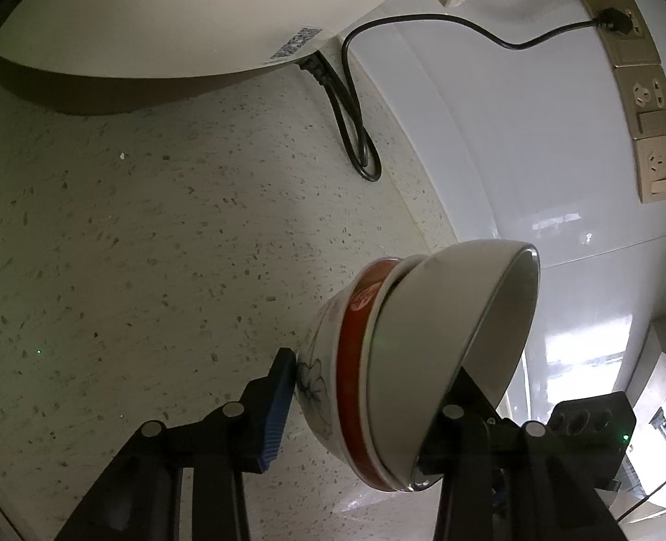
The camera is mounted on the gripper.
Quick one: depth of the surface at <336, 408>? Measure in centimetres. 8.6 cm
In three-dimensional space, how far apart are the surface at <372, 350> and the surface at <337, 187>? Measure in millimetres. 178 mm
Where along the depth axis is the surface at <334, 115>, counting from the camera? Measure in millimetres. 264 mm
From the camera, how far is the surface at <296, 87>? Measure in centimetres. 22.5 cm
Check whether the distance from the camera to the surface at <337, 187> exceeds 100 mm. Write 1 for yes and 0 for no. 1
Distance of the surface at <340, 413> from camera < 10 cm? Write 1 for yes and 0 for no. 1
